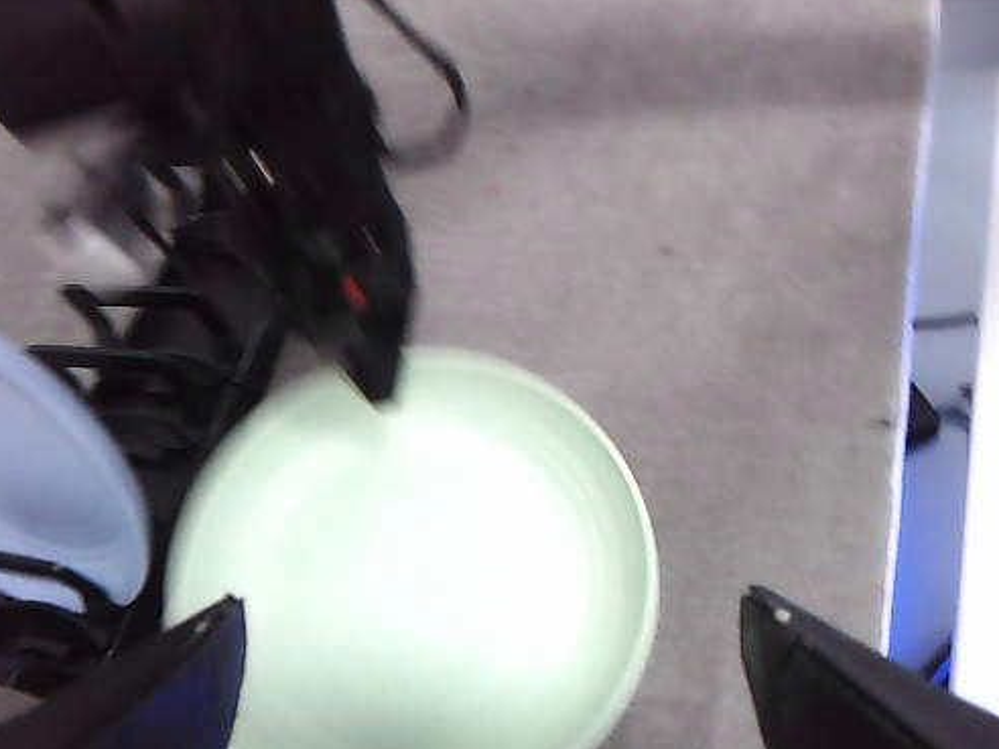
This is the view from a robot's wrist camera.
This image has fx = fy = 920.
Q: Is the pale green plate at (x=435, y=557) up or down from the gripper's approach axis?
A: down
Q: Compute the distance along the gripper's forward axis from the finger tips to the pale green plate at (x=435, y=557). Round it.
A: 22 centimetres
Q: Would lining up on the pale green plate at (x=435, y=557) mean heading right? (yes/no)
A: no
